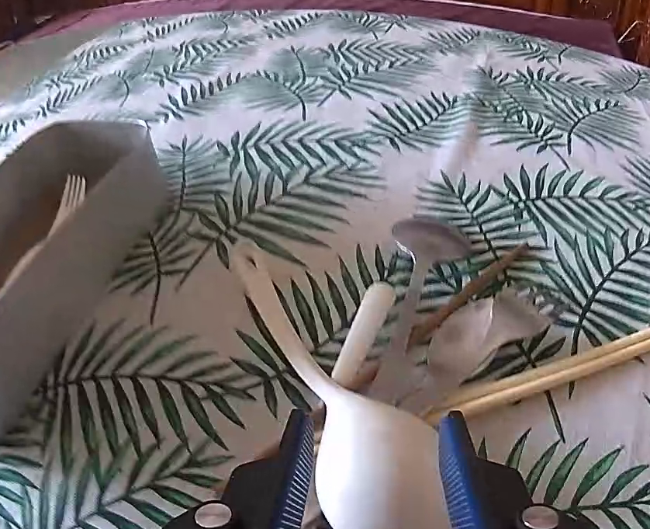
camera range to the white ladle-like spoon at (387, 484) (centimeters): 14.7
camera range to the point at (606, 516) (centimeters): 14.7
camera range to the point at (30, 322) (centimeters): 20.4
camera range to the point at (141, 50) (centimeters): 57.4
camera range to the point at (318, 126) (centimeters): 36.5
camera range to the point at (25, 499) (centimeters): 17.0
